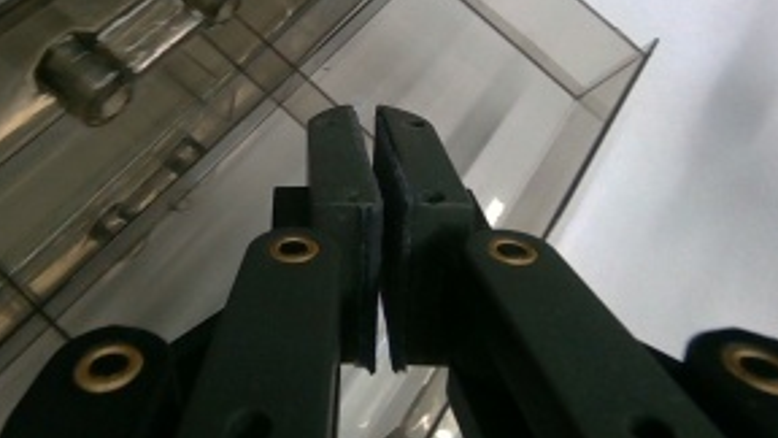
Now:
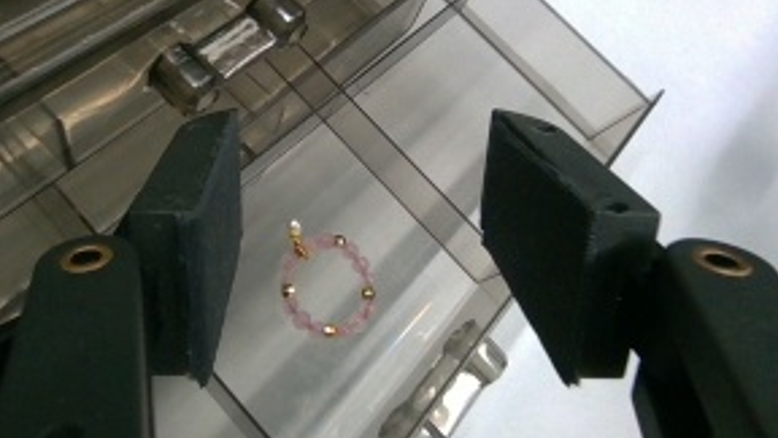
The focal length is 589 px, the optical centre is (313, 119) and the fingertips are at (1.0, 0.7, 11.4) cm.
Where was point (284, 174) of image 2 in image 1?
[240, 168]
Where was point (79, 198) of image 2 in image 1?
out of view
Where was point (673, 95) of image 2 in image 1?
[660, 41]
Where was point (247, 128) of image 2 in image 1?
[196, 119]
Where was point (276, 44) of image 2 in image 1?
[203, 24]
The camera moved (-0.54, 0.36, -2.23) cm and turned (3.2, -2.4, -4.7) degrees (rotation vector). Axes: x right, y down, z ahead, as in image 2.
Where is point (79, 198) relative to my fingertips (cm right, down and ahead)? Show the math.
Match in image 1: out of view, so can't triangulate
Depth by eye: about 12.4 cm
Right of the camera = (x - centre x) * depth / focal length = (79 - 313) * 12.4 / 589 = -4.9 cm
Down from the camera = (y - centre y) * depth / focal length = (198 - 119) * 12.4 / 589 = 1.7 cm
Offset = (right, down, depth) - fingertips = (-4.9, 1.7, 12.4) - (1.0, 0.7, 11.4) = (-5.9, 1.0, 1.0) cm
Between the fingers? no
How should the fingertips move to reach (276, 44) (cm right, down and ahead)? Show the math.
Match in image 1: (203, 24)
Lens distortion: small
Without the rotation = (203, 24) rotated by (-3.2, 2.4, 4.7) degrees = (236, 50)
Disparity in x = 236 - 276 = -40 px
Pixels from centre = 236 - 313 = -77 px
Depth = (focal length * move right - pixels from centre * move ahead) / disparity = (589 * (-0.54) - (-77) * (-2.23)) / (-40) = (-318.06 - 171.71) / (-40) = -489.77 / (-40) = 12.2 cm
Right of the camera = (x - centre x) * depth / focal length = (276 - 313) * 12.2 / 589 = -0.8 cm
Down from the camera = (y - centre y) * depth / focal length = (44 - 119) * 12.2 / 589 = -1.6 cm
Offset = (right, down, depth) - fingertips = (-0.8, -1.6, 12.2) - (1.0, 0.7, 11.4) = (-1.8, -2.3, 0.8) cm
Between the fingers? no
